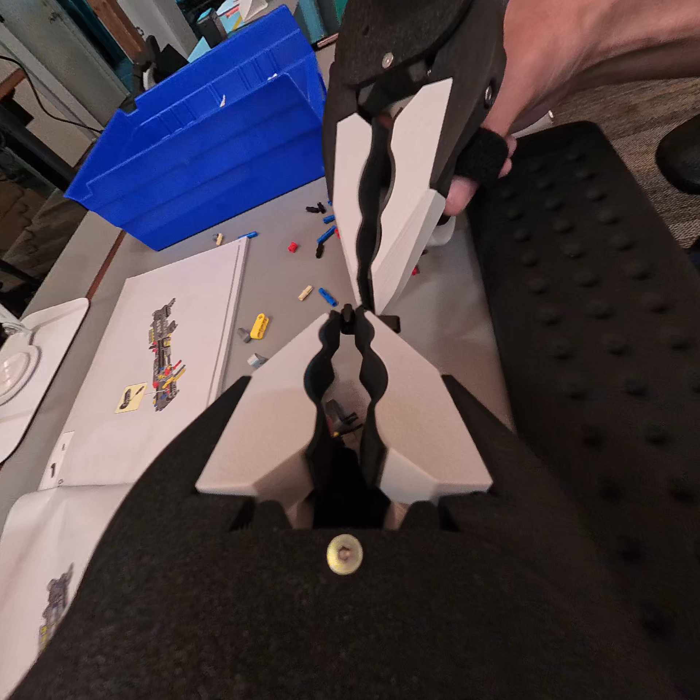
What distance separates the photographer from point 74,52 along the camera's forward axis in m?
3.739

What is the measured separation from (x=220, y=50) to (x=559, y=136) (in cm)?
43.0

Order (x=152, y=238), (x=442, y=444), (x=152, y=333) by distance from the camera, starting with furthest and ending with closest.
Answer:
(x=152, y=238), (x=152, y=333), (x=442, y=444)

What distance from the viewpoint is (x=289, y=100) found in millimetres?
273

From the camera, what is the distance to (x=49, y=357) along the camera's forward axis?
38.0 centimetres

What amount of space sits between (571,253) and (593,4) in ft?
0.385

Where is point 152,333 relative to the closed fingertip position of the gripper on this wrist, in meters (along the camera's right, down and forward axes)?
(-0.219, -0.004, 0.172)

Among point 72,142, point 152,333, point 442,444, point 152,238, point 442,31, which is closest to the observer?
point 442,444

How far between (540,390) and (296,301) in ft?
0.662

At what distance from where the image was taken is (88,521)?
0.720 ft

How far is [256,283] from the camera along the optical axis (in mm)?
304

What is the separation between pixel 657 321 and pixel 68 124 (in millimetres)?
5577

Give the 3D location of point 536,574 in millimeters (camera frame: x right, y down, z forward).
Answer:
(32, 39, 51)

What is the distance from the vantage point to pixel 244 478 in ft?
0.215

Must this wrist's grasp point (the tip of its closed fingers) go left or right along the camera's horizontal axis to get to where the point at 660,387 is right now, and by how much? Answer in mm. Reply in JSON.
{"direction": "right", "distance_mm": 143}

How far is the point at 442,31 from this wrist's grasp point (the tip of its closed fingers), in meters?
0.121

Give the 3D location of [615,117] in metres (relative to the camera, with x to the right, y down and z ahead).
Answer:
(0.996, -0.869, 1.099)

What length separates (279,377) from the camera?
0.096 m

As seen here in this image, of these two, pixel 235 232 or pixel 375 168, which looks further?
pixel 235 232

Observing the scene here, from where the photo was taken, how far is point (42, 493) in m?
0.257

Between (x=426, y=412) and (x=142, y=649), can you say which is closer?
(x=142, y=649)

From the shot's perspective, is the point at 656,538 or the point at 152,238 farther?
the point at 152,238

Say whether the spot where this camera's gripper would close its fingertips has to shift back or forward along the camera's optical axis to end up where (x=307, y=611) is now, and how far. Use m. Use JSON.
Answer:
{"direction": "back", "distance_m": 0.109}

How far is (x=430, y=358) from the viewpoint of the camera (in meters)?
0.202

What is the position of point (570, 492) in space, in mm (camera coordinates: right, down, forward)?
(97, 63, 130)

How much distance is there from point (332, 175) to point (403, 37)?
0.061 metres

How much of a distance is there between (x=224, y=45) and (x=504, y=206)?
0.433 m
